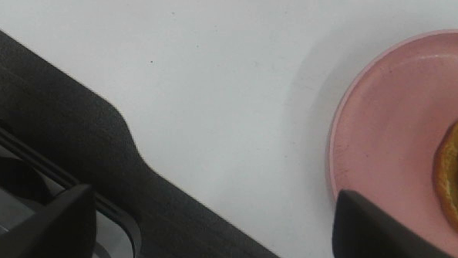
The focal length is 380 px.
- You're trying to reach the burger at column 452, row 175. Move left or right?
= right
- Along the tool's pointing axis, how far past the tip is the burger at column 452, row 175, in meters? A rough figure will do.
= 0.15
